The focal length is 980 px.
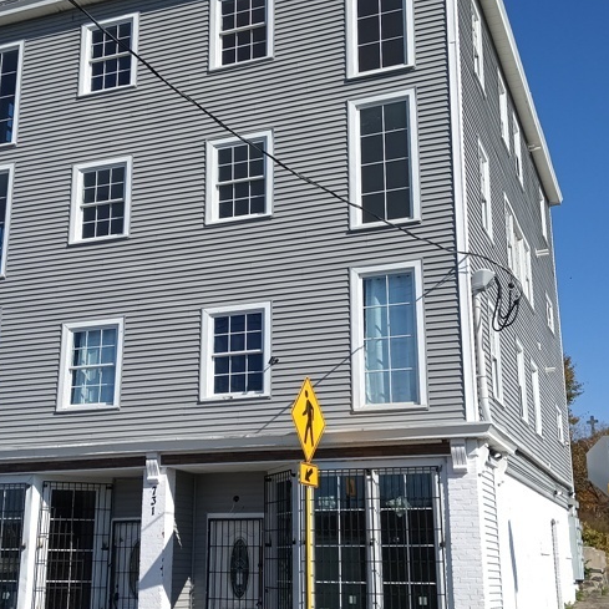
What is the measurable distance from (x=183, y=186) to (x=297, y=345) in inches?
152

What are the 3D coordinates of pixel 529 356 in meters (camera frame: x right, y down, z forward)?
(4.98, 1.16, 21.85)

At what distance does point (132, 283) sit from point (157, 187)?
6.02 ft

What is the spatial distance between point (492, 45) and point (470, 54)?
3.34 m

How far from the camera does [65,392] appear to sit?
17.4m

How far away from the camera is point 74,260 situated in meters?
18.0

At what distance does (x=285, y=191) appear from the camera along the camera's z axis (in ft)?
54.7

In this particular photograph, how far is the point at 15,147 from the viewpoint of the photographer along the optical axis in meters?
19.2

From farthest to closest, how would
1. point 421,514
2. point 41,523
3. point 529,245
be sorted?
1. point 529,245
2. point 41,523
3. point 421,514

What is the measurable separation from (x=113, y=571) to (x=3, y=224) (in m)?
7.00

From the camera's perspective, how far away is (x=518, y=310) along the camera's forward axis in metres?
20.6

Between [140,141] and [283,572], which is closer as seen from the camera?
[283,572]

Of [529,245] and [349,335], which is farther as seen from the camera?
[529,245]

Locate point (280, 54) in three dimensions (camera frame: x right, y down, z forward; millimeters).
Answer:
(-423, -4453, 17402)

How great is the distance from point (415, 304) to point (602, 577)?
63.8ft

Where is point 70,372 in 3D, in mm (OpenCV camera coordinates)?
(-4227, 1237, 17492)

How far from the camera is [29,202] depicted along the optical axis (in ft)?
61.6

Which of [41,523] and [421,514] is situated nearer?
[421,514]

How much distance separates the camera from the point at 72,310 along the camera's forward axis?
17.7m

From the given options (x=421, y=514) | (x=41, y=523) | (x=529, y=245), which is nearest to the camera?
(x=421, y=514)

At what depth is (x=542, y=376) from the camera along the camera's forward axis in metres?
24.5

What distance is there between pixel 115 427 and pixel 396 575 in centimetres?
557

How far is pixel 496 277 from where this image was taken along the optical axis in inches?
651
